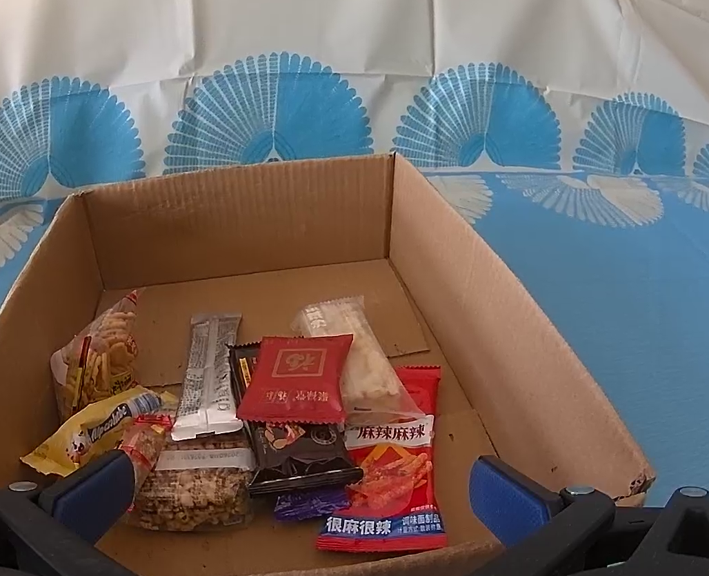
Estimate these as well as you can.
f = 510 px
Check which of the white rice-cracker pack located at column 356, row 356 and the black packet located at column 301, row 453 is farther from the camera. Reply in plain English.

The white rice-cracker pack, I'd say.

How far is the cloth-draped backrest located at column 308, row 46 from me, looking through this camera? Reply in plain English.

0.622 meters, roughly.

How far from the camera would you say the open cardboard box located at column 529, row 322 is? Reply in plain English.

About 0.249 meters from the camera.

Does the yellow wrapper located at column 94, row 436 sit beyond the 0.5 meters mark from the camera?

Nope

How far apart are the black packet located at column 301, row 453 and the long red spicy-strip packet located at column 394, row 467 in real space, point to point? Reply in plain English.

It comes to 0.053 meters.

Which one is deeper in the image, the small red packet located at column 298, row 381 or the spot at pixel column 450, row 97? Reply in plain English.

The spot at pixel column 450, row 97 is more distant.

